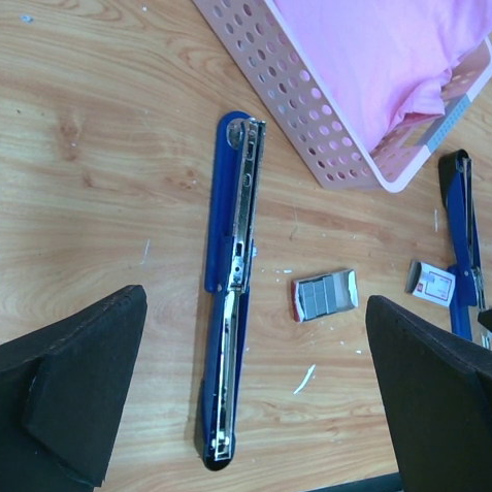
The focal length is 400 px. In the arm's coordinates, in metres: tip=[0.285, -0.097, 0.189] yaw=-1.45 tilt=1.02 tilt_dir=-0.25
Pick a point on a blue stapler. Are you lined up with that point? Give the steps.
Blue stapler: pixel (241, 133)
Going straight down, the gripper lands at: (138, 282)
Offset right in the image ≈ 0.073 m
Offset up in the image ≈ 0.121 m
Image right, in the arm's axes = (cos(yaw), sin(yaw)) = (cos(-1.45), sin(-1.45)) = (0.121, -0.993)
Image up, in the arm's axes = (-sin(yaw), cos(yaw)) = (0.993, 0.121)
Move = offset right × image right + offset up × image up = 0.073 × (0.121, -0.993) + 0.121 × (0.993, 0.121) = (0.129, -0.058) m
New position = tip + move = (0.285, -0.097) + (0.129, -0.058) = (0.414, -0.155) m
Distance to move = √(0.129² + (-0.058)²) = 0.141 m
Lined up (within 0.02 m)? 0.141 ≥ 0.02, so no
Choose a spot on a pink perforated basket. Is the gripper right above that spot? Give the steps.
Pink perforated basket: pixel (253, 31)
Going straight down, the gripper lands at: (138, 282)
Offset right in the image ≈ 0.063 m
Offset up in the image ≈ 0.187 m
Image right, in the arm's axes = (cos(yaw), sin(yaw)) = (cos(-1.45), sin(-1.45)) = (0.121, -0.993)
Image up, in the arm's axes = (-sin(yaw), cos(yaw)) = (0.993, 0.121)
Move = offset right × image right + offset up × image up = 0.063 × (0.121, -0.993) + 0.187 × (0.993, 0.121) = (0.193, -0.040) m
New position = tip + move = (0.285, -0.097) + (0.193, -0.040) = (0.478, -0.137) m
Distance to move = √(0.193² + (-0.040)²) = 0.197 m
Lined up (within 0.02 m)? 0.197 ≥ 0.02, so no
